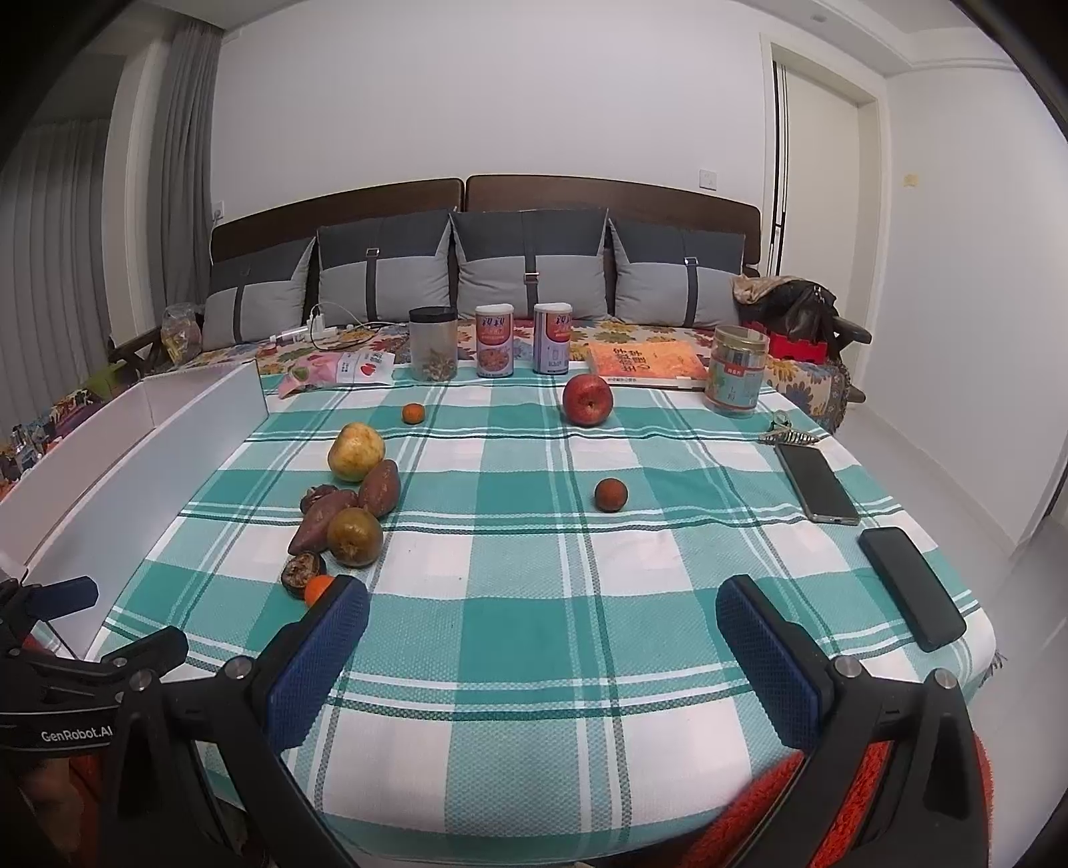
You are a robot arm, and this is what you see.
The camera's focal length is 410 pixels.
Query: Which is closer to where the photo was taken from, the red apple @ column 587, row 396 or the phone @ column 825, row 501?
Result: It looks like the phone is nearer.
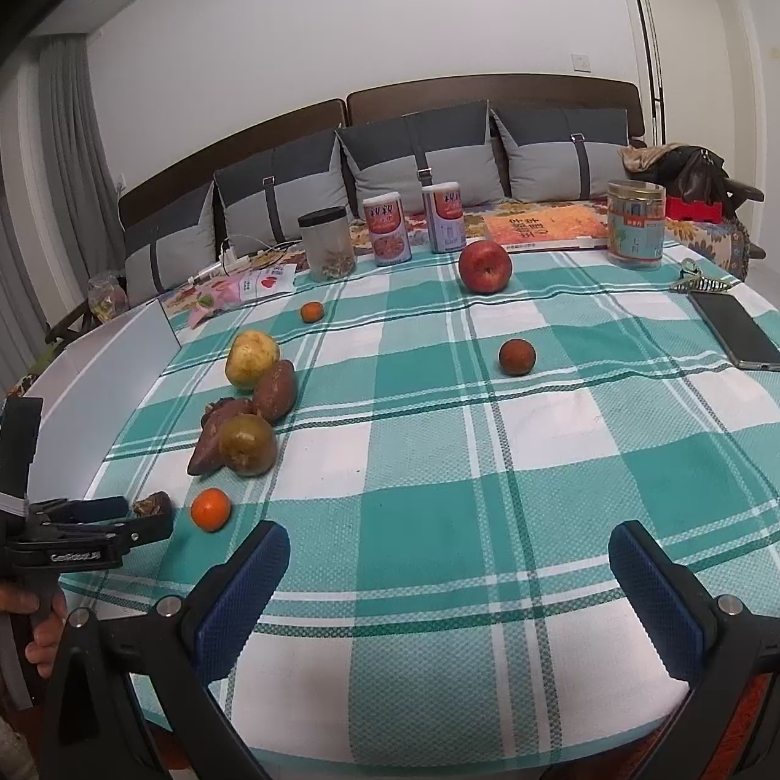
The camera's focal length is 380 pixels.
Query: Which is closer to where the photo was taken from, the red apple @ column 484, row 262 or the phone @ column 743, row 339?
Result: It looks like the phone is nearer.
